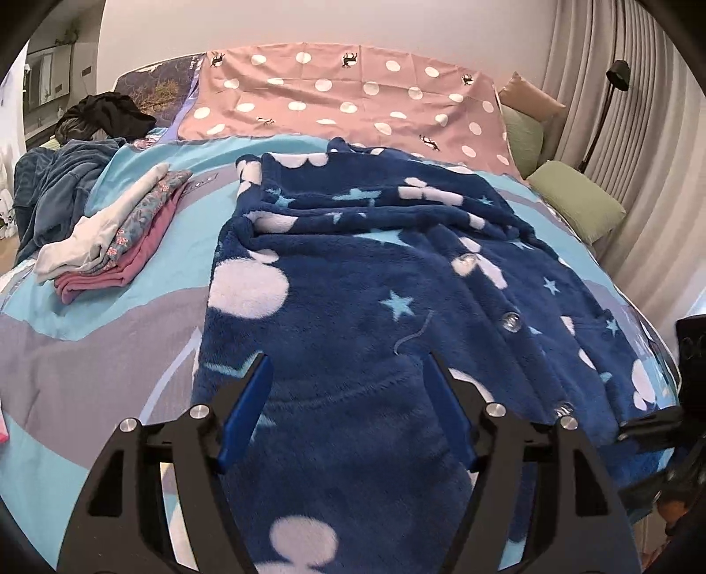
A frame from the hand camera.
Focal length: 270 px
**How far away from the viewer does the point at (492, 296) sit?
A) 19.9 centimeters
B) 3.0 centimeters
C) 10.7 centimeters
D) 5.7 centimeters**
A)

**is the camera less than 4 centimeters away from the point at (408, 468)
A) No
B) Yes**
A)

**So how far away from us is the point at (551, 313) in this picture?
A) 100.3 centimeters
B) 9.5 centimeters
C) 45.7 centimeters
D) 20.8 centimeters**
D)

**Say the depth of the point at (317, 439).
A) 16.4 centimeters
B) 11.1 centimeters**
B)

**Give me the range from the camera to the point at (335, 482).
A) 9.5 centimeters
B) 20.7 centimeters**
A)

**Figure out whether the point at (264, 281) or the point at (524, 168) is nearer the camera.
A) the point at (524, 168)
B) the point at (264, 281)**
B)

